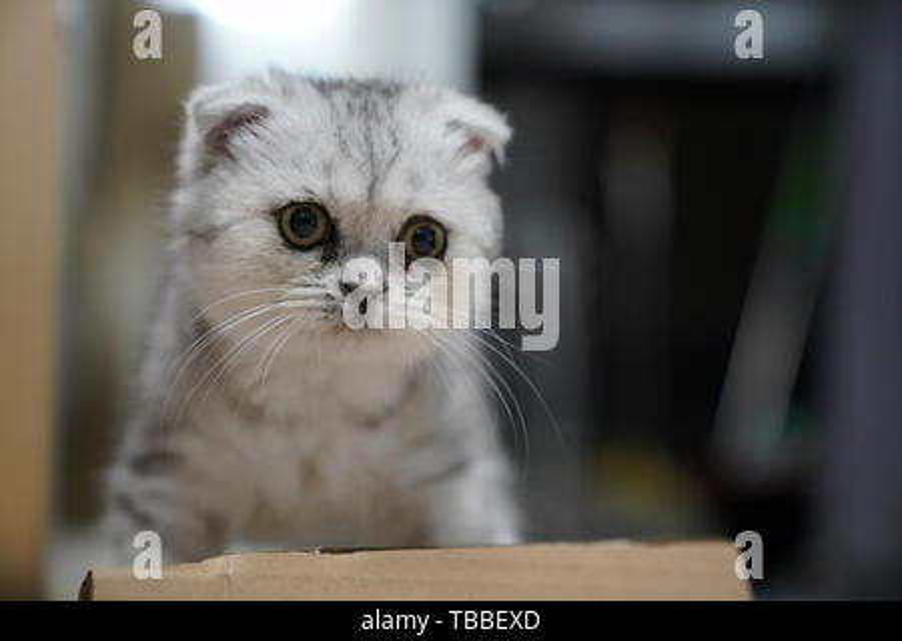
The cardboard box @ (447, 571) — how long is it?
Options: 162 mm | 238 mm | 110 mm | 351 mm
162 mm
How far into the scene is the cardboard box @ (447, 571), counting from the camera?
Options: 992 mm | 372 mm | 228 mm | 607 mm
372 mm
how far the kitten @ (289, 343) from the cardboard box @ (447, 571)
Options: 74 mm | 136 mm | 252 mm | 40 mm
74 mm
The kitten @ (289, 343) — depth?
Options: 564 mm | 393 mm
393 mm
